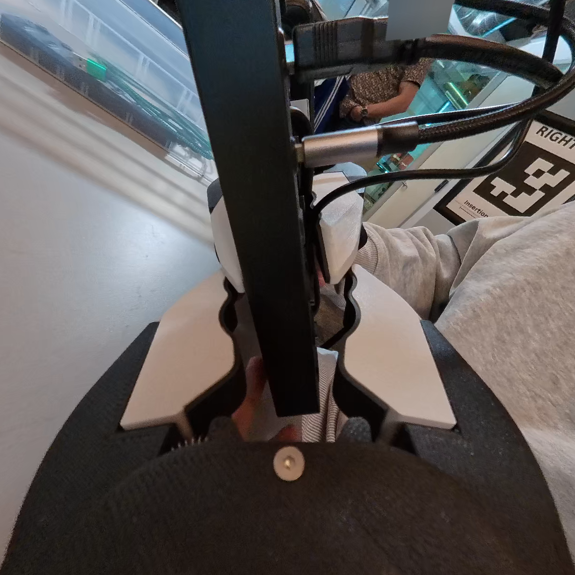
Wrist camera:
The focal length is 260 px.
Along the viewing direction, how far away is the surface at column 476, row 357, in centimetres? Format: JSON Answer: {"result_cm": 22.7}
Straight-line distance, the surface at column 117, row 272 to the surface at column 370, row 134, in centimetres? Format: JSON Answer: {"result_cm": 17.5}
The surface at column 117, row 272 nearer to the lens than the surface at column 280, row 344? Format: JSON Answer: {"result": false}
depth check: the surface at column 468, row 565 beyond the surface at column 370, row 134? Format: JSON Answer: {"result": false}
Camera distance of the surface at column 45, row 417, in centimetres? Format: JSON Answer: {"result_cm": 11.1}
